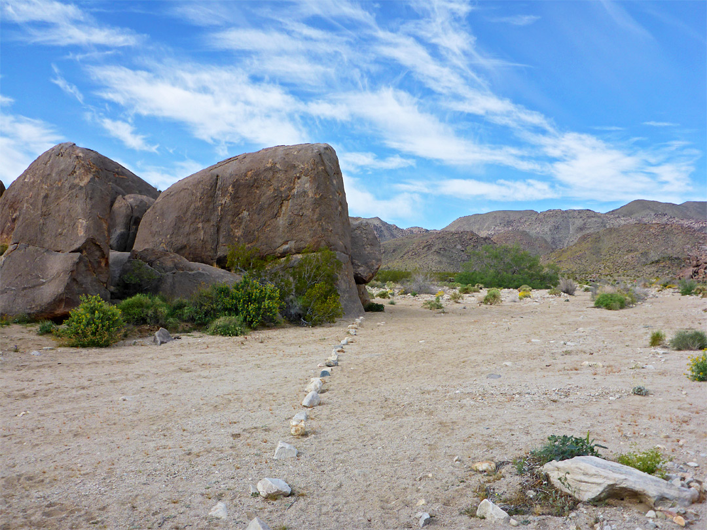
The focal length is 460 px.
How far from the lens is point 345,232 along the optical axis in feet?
59.1

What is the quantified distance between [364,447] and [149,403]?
2942 mm

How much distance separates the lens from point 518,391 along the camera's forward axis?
580 centimetres

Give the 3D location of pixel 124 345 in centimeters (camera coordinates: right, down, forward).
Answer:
(-482, 170, 969)

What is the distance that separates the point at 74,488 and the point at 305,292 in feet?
37.7

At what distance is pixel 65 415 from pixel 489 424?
4.59 metres

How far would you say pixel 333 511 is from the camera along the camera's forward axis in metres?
3.14

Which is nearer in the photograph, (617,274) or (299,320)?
(299,320)

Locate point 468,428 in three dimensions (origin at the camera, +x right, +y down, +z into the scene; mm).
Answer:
(1138, 1624, 4559)

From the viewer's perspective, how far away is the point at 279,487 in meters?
3.29

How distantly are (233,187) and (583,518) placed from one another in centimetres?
1614

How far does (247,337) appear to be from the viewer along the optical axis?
11055mm

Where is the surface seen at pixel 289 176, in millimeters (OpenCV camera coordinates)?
(-2338, -3225, 16859)

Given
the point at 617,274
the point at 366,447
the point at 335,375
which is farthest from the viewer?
the point at 617,274

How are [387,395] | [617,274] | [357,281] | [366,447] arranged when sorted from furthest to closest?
[617,274] > [357,281] > [387,395] > [366,447]

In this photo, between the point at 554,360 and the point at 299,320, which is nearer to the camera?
the point at 554,360

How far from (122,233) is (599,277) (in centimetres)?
3660

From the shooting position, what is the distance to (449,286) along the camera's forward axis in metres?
31.9

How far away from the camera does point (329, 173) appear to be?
56.6 ft

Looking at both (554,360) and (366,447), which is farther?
(554,360)

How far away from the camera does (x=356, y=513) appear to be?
3.12 m

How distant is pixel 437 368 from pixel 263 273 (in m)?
9.21

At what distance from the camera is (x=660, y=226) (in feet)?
199
